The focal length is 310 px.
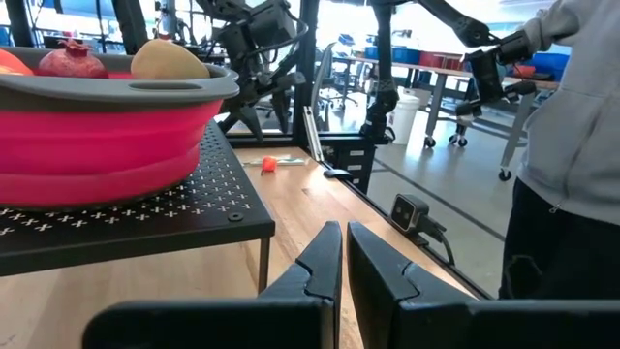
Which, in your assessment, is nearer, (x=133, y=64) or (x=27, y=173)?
(x=27, y=173)

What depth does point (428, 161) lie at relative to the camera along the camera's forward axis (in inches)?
149.71

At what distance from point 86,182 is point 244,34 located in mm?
448

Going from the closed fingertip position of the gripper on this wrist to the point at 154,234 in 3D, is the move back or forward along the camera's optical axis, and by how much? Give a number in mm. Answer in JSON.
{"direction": "forward", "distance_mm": 69}

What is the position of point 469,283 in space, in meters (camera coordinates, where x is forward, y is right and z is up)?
(0.379, 0.191, -0.129)

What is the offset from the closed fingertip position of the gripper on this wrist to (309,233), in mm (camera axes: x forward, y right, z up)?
(344, -15, -61)

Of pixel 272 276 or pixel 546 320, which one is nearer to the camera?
pixel 546 320

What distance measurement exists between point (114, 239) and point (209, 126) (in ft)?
0.79

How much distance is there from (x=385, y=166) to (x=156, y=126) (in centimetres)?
347.2

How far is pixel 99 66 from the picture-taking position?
0.26 m

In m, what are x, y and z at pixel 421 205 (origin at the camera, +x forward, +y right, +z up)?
(0.452, 0.158, -0.039)

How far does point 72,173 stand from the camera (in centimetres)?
16.5

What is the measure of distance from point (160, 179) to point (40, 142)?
0.07 m

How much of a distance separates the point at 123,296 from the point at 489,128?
502.8cm

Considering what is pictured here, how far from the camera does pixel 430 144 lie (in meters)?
4.29

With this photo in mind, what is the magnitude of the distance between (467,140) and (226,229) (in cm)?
502.0

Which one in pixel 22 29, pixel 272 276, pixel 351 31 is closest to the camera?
pixel 272 276

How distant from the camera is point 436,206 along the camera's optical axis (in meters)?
2.68

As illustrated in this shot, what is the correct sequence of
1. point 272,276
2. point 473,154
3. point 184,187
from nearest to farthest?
point 184,187 → point 272,276 → point 473,154

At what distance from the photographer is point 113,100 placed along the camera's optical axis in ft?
0.41

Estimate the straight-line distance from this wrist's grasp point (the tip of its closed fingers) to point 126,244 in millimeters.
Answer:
130

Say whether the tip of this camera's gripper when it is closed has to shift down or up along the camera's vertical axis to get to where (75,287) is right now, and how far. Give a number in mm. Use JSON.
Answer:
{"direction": "down", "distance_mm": 93}

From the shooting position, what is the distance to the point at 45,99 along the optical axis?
13.0 centimetres

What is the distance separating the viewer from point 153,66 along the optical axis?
24.0cm

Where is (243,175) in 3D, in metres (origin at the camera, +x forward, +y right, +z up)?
(0.265, -0.058, 0.001)

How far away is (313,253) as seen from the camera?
79 millimetres

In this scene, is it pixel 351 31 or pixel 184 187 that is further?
pixel 351 31
